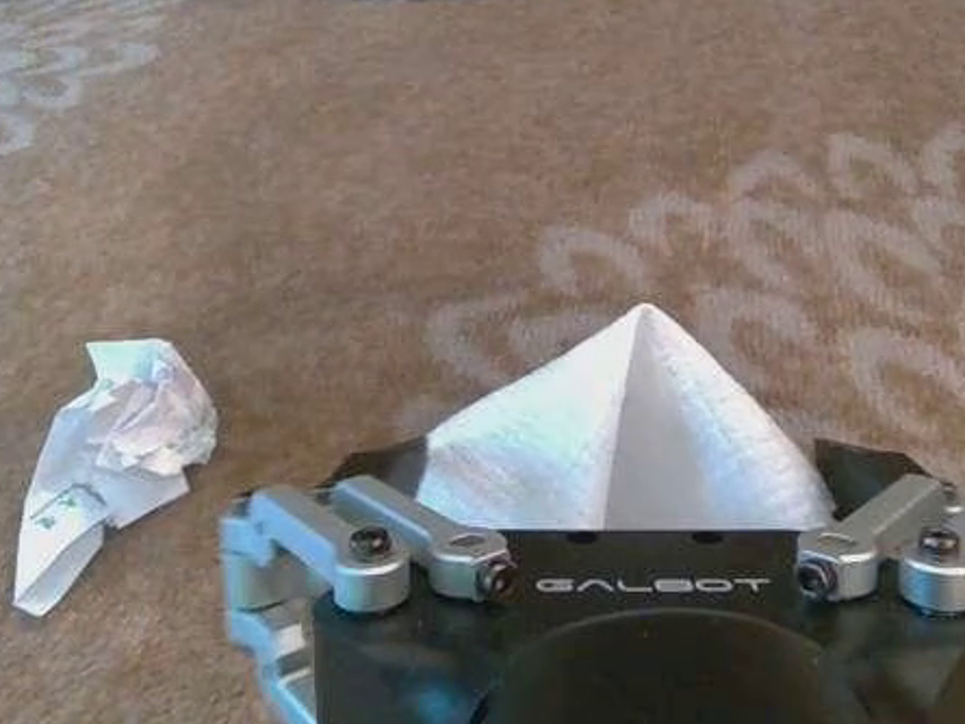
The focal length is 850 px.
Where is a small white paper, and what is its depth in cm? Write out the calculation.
Location: (118, 449)
Edge pixels: (42, 451), (160, 506)
Size in the image = √((160 - 42)² + (506 - 451)²) = 130 px
Physical size ≈ 4.0 cm
Depth = focal length · physical size / size in the image = 850 · 4.0 / 130 = 26.2 cm
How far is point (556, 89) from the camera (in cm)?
43.7
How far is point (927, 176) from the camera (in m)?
0.348
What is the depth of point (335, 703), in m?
0.111
